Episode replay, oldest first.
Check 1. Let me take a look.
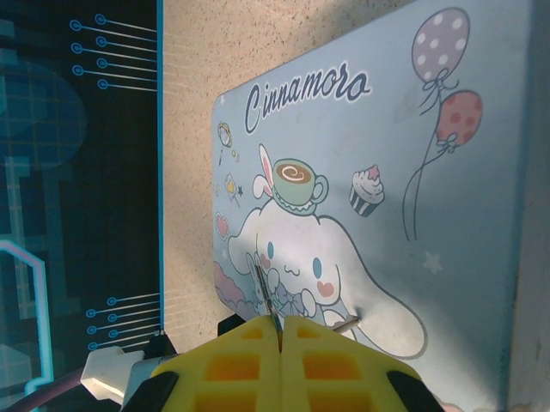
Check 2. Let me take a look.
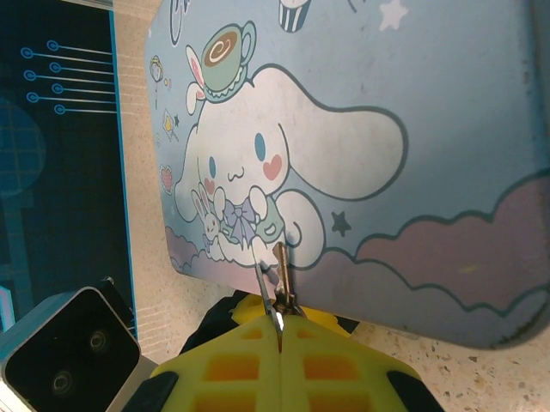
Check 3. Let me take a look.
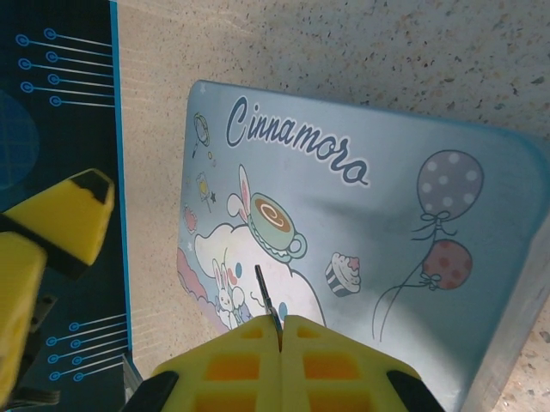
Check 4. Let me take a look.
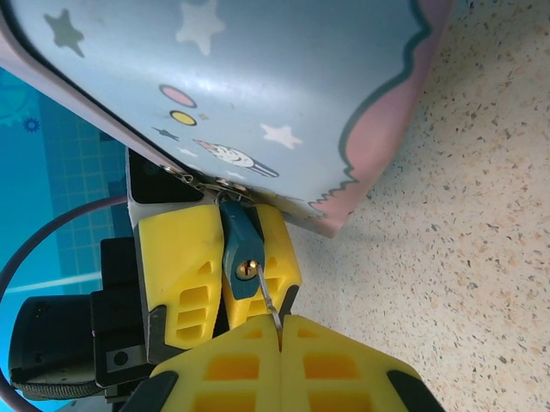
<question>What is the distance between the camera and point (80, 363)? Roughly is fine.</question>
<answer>20 centimetres</answer>
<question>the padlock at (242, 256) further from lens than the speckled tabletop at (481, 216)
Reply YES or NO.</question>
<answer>NO</answer>
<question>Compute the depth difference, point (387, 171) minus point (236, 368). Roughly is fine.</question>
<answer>16 centimetres</answer>
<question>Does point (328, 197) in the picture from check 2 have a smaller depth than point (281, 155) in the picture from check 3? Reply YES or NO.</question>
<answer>YES</answer>
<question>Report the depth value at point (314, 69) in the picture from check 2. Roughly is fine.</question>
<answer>9 centimetres</answer>
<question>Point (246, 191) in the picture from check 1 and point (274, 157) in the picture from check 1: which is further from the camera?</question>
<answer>Point (246, 191) in the picture from check 1</answer>
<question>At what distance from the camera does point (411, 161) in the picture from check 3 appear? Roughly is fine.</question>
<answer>9 centimetres</answer>
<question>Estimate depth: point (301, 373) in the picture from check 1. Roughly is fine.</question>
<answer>6 centimetres</answer>
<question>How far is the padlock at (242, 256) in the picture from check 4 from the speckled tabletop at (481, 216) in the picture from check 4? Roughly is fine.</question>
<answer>13 centimetres</answer>
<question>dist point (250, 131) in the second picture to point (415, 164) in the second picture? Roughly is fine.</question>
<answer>7 centimetres</answer>
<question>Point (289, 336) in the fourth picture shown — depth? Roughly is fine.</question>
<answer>8 centimetres</answer>
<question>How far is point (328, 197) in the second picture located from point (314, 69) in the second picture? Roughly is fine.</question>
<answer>3 centimetres</answer>
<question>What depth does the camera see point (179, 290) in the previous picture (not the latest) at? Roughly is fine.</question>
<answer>43 centimetres</answer>
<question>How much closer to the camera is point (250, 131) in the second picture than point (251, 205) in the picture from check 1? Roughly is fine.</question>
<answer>7 centimetres</answer>
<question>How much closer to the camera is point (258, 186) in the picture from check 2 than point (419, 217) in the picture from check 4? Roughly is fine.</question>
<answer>9 centimetres</answer>
